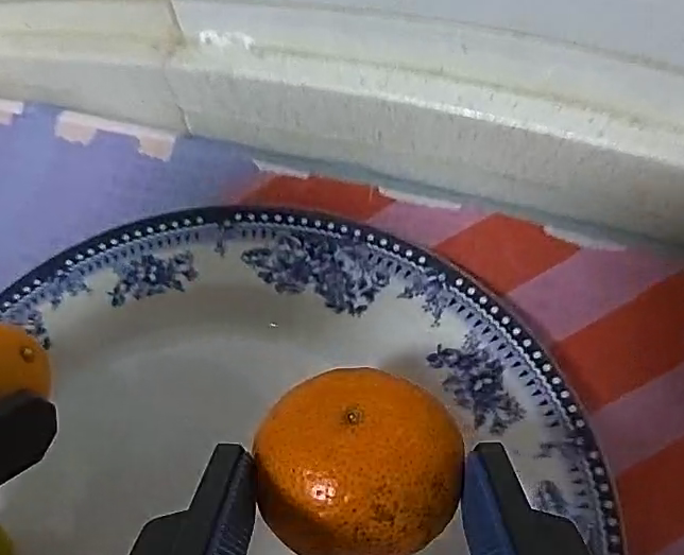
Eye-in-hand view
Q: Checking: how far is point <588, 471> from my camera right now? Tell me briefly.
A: The depth of point <588, 471> is 5.6 inches.
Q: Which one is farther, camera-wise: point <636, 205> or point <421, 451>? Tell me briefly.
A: Measured from the camera, the farther of point <636, 205> and point <421, 451> is point <636, 205>.
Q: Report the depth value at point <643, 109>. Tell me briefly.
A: From the viewpoint of this photo, point <643, 109> is 6.3 inches away.
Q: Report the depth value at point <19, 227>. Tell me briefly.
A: The estimated depth of point <19, 227> from the camera is 9.2 inches.
